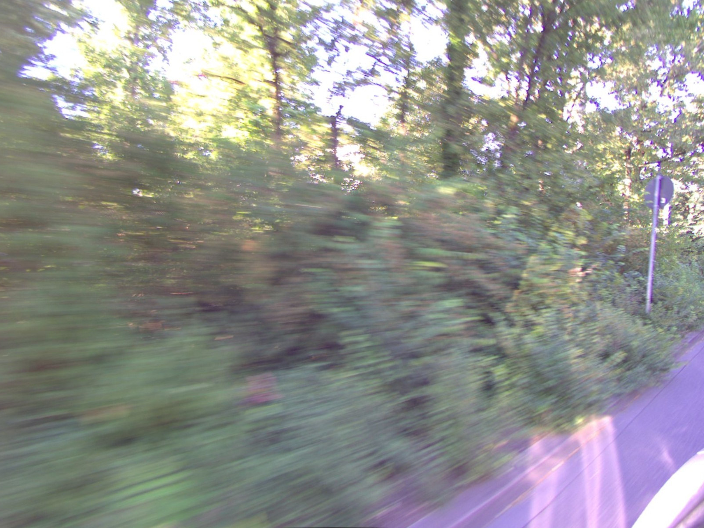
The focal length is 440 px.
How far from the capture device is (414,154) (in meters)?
3.96

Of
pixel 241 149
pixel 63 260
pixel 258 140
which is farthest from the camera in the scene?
pixel 241 149

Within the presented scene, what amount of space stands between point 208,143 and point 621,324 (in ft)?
19.7

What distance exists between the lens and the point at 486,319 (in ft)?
16.8

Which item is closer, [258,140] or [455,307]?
[258,140]

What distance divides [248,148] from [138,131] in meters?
0.92

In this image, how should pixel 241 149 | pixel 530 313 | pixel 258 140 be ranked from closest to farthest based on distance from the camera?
pixel 258 140 < pixel 241 149 < pixel 530 313

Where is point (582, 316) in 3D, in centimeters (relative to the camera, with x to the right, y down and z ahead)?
(250, 55, 486)

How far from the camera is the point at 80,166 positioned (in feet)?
10.5

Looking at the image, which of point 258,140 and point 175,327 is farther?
point 175,327

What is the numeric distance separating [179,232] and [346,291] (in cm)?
132

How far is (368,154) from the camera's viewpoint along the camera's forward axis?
3963 mm

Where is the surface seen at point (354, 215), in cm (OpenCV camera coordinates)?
(2, -40, 375)

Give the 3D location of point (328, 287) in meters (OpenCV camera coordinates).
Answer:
(-0.19, 0.17, 3.37)

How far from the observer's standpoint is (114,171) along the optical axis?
303cm

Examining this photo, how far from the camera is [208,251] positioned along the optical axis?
12.1 feet

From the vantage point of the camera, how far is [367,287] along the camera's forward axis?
321 cm

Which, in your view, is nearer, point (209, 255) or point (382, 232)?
point (209, 255)

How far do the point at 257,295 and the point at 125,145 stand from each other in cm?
161

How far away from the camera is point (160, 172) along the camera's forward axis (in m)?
3.56

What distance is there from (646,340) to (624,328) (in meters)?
0.56

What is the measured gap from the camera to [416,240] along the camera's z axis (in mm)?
4341

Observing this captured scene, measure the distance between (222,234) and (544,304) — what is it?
333 centimetres
